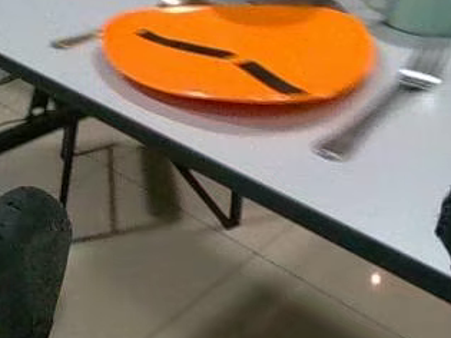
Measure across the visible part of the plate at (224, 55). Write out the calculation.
Physical span ≈ 20.4 cm
Opposite edges: (106, 55), (375, 55)
Apparent span = 375 - 106 = 269 px
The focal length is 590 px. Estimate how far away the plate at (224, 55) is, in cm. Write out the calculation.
Depth = focal length * physical span / apparent span = 590 * 20.4 / 269 = 44.7 cm
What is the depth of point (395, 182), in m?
0.324
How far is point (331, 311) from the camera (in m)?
1.075
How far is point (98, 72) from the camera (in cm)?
44.9
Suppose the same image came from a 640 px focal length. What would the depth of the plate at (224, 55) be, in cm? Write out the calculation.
Depth = focal length * physical span / apparent span = 640 * 20.4 / 269 = 48.5 cm
